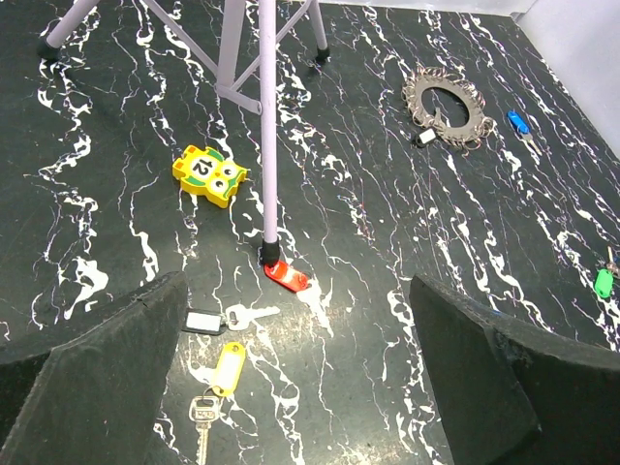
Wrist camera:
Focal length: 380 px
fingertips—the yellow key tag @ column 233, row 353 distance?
23.1 cm
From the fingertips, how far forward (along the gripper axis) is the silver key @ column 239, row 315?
9.6 cm
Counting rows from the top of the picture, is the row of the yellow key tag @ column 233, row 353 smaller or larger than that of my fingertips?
larger
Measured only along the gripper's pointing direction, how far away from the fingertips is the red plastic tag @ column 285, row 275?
14.3 cm
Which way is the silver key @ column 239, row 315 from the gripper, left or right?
left
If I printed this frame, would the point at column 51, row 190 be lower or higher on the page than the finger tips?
higher
